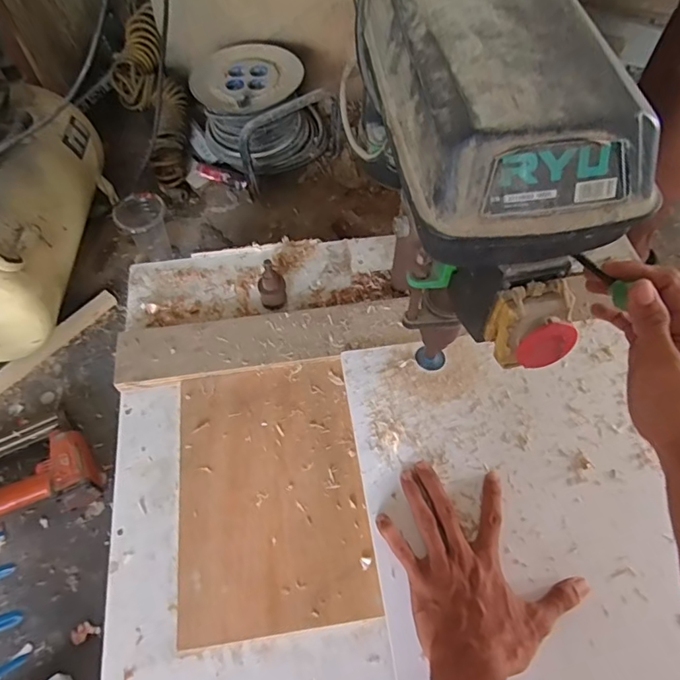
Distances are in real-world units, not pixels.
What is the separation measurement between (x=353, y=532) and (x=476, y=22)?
44.5cm

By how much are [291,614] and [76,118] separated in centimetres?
90.3

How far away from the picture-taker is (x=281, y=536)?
1.668 feet

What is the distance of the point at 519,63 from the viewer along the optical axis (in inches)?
11.53

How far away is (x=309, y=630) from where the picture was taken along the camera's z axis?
0.47 meters

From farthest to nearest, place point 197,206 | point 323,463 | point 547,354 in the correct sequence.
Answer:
1. point 197,206
2. point 323,463
3. point 547,354

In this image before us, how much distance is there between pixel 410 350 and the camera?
596 millimetres

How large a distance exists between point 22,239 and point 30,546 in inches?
17.12

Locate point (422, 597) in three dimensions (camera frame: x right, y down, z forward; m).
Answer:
(0.073, 0.228, 0.447)

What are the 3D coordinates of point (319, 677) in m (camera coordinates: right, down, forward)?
(-0.019, 0.307, 0.458)

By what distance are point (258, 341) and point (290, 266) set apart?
13.3 centimetres

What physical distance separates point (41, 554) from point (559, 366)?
2.434ft

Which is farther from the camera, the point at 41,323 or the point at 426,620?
the point at 41,323

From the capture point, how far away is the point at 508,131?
266 mm

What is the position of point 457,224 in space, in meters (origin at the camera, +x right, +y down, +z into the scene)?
(0.067, -0.066, 0.289)

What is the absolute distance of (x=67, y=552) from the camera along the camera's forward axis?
71.3 centimetres

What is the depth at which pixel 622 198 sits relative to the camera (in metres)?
0.29

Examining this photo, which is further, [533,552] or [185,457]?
[185,457]

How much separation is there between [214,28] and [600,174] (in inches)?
42.26

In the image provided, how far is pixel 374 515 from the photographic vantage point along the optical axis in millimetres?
504

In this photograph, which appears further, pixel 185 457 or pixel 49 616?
pixel 49 616

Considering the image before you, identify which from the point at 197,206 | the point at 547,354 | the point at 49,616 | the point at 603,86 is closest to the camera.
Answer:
the point at 603,86

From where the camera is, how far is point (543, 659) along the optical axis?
45.1 cm
